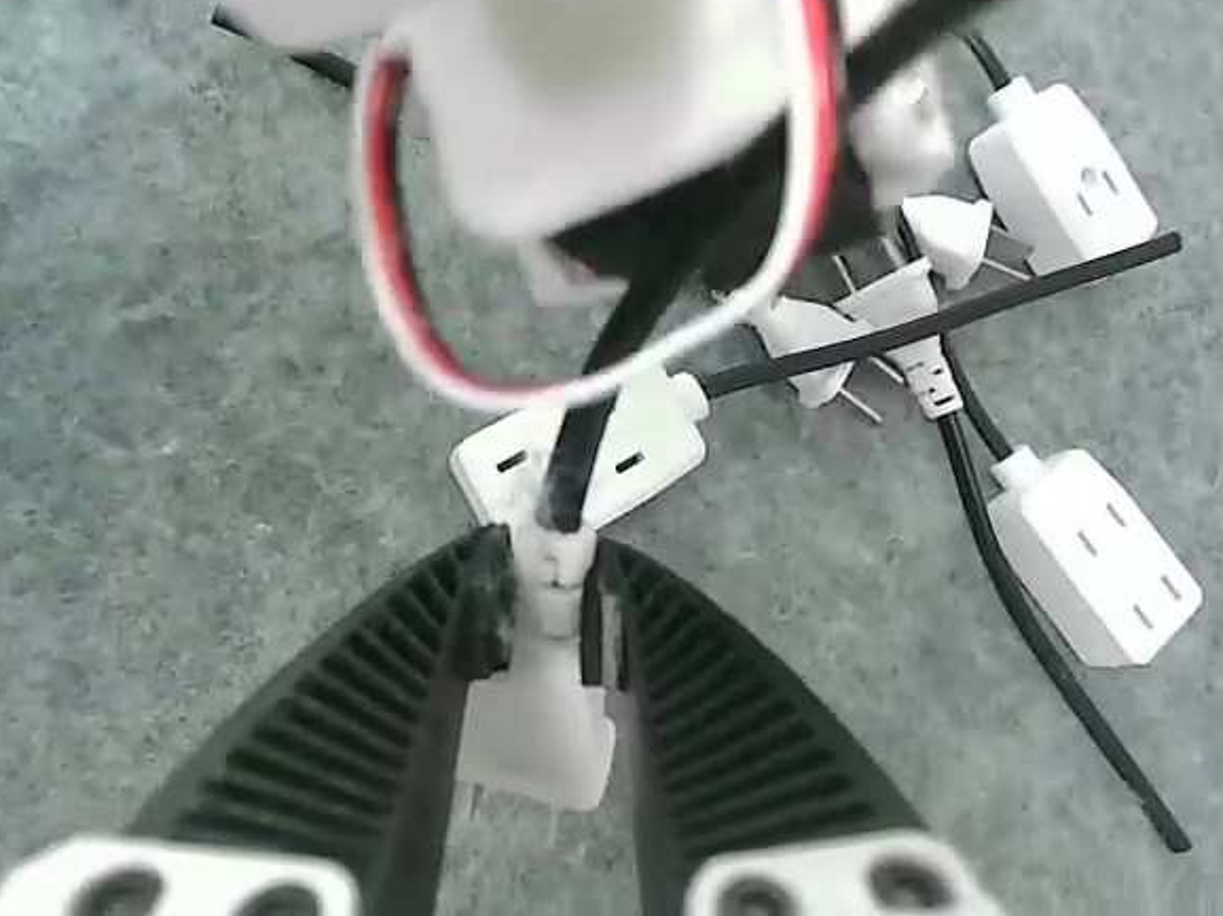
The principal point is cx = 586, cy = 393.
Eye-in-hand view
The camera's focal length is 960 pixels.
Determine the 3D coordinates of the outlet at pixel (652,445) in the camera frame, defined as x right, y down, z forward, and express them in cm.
(1.4, 1.0, 20.4)

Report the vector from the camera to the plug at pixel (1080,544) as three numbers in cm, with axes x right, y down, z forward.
(11.9, 3.5, 23.4)

